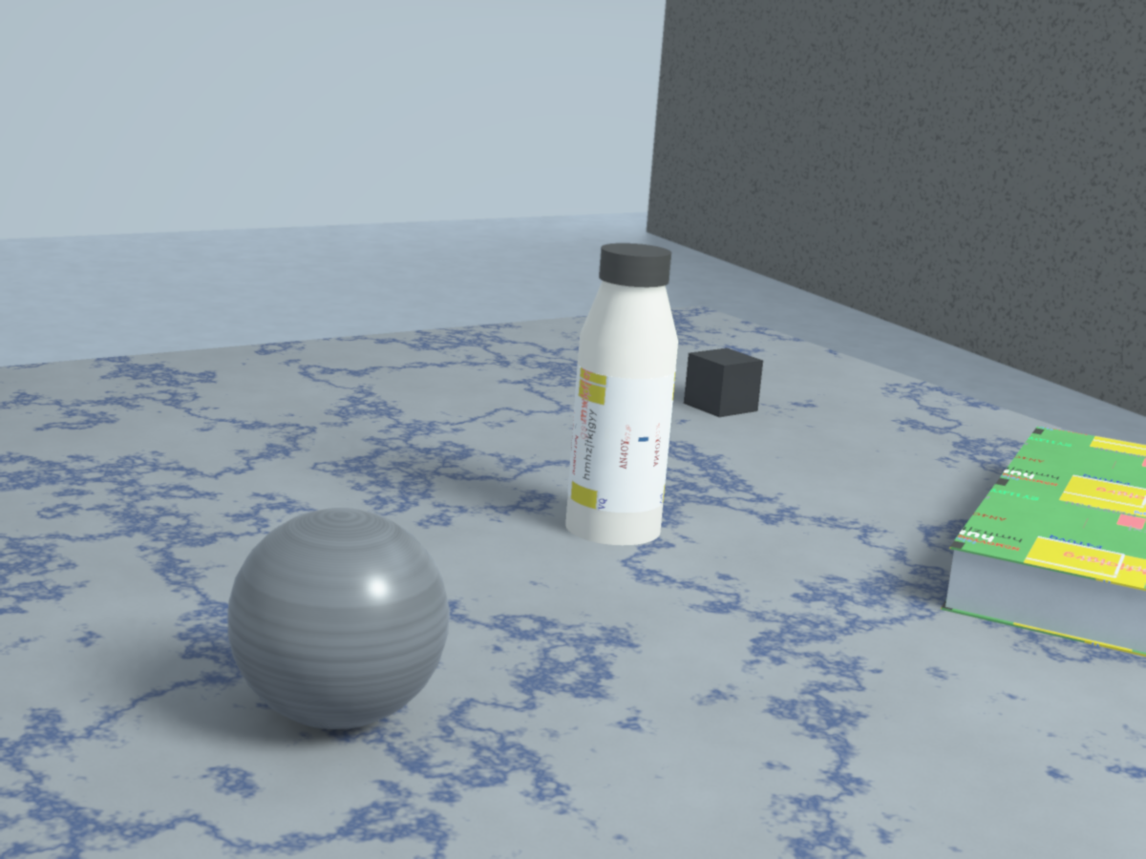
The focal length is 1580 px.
<question>How far into the scene is the point at (70, 324), counting from the camera? Answer in a sentence.</question>
<answer>Looking through the camera, the point at (70, 324) is about 379.0 centimetres away.</answer>
<question>In this picture, how far from the camera is the bottle @ (624, 400)? Answer in a sentence.</question>
<answer>From the viewpoint of this photo, the bottle @ (624, 400) is 66.6 centimetres away.</answer>
<question>What's the spatial distance between the ball @ (338, 618) and the cube @ (723, 382)? Answer in a sentence.</question>
<answer>The Euclidean distance from the ball @ (338, 618) to the cube @ (723, 382) measures 44.5 centimetres.</answer>
